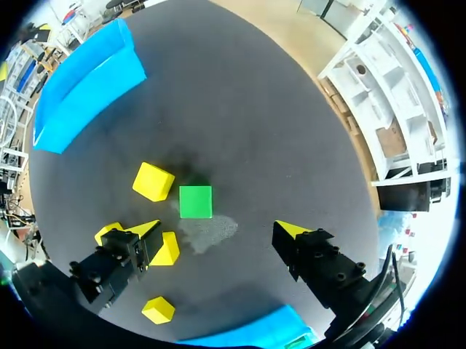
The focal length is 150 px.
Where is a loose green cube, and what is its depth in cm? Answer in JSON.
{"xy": [195, 201], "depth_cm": 13.3}
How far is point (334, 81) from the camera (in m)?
0.877
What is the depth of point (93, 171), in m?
0.161
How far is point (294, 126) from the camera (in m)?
0.168
